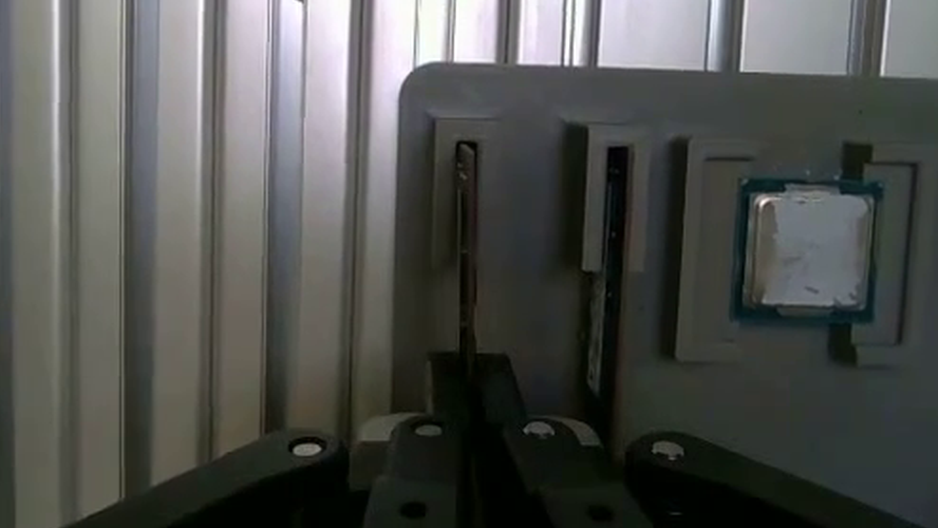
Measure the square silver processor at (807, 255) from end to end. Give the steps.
True size ≈ 3.3 cm
Edges: (804, 313), (812, 186)
Size in the image = √((812 − 804)² + (313 − 186)²) = 127 px
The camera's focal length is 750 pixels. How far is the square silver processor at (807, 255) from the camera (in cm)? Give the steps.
Distance from the camera = focal length × true size / size in the image = 750 × 3.3 / 127 = 19.5 cm
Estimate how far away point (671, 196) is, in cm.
19.4
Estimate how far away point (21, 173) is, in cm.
20.6
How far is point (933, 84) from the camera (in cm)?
19.6
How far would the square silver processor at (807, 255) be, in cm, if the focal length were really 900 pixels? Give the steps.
Distance from the camera = focal length × true size / size in the image = 900 × 3.3 / 127 = 23.4 cm
